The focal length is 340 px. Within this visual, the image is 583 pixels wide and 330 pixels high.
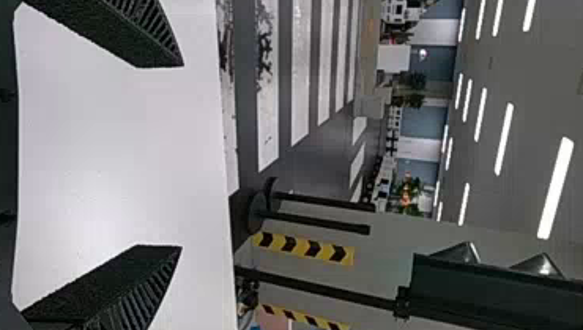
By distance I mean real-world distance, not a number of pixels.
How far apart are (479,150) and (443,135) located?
249.31 inches

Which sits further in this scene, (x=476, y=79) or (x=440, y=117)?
(x=440, y=117)

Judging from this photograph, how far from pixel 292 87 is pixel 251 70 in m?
0.845

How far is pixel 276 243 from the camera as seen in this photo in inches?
103.61

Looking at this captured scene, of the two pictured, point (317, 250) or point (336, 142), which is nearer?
point (317, 250)

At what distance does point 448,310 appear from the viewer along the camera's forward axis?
153.7cm

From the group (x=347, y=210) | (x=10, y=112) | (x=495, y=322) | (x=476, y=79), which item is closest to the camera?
(x=10, y=112)

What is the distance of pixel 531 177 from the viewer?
4282 millimetres

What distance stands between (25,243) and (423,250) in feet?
8.479

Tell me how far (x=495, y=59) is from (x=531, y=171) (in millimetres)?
3663

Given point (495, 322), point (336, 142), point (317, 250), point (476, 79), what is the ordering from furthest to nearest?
point (476, 79)
point (336, 142)
point (317, 250)
point (495, 322)

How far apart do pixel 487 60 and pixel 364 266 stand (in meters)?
7.330

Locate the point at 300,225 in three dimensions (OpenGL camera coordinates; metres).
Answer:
(0.073, -0.486, -2.792)

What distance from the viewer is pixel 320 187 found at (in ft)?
15.407

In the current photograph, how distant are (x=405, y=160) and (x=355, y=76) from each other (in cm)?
879.0

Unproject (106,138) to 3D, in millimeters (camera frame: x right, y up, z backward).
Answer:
(-214, 31, -402)

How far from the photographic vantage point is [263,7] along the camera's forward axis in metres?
2.401

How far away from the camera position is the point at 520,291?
1.469m

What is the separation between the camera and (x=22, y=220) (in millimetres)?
328

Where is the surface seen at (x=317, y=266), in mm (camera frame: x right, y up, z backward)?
(198, -757, -2578)

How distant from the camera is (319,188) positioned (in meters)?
4.638

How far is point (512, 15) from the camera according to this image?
595.6cm
